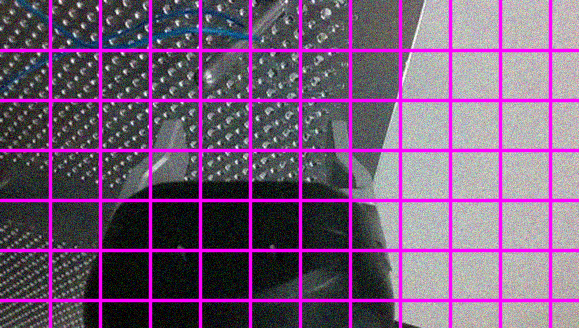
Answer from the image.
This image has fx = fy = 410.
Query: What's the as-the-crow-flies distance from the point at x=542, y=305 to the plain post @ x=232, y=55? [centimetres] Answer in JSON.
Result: {"result_cm": 42.9}
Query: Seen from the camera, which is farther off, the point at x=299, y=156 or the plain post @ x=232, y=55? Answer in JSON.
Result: {"result": "point at x=299, y=156"}
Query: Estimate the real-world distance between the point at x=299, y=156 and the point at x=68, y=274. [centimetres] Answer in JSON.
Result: {"result_cm": 45.9}
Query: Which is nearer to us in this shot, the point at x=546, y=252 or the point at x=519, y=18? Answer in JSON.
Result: {"result": "point at x=519, y=18"}
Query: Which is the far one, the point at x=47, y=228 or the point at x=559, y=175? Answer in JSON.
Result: {"result": "point at x=47, y=228"}
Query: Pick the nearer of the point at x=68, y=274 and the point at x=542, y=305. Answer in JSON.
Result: {"result": "point at x=542, y=305"}
